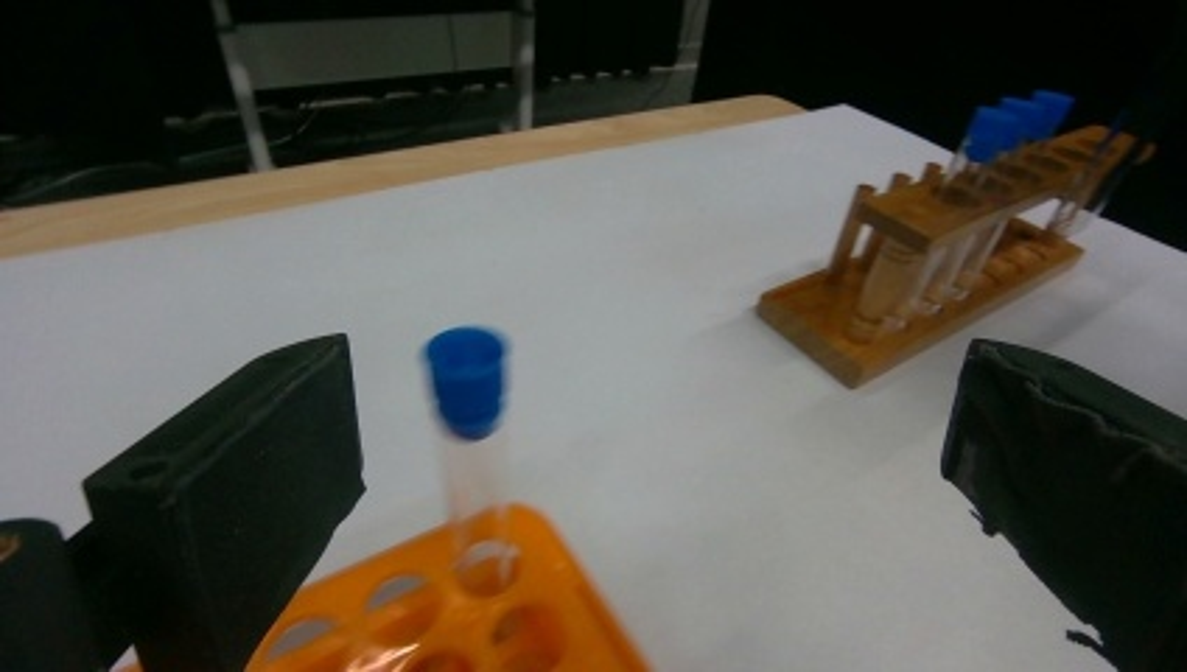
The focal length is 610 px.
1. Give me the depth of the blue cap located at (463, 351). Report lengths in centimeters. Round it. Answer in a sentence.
The distance from the camera to the blue cap located at (463, 351) is 12 cm.
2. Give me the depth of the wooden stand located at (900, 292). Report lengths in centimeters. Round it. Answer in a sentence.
The distance from the camera to the wooden stand located at (900, 292) is 28 cm.
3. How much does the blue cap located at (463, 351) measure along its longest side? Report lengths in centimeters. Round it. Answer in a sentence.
The estimate for the length of the blue cap located at (463, 351) is 2 cm.
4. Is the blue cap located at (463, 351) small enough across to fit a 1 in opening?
yes
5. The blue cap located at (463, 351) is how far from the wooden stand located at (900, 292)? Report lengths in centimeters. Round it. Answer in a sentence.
The vector from the wooden stand located at (900, 292) to the blue cap located at (463, 351) has a length of 23 cm.
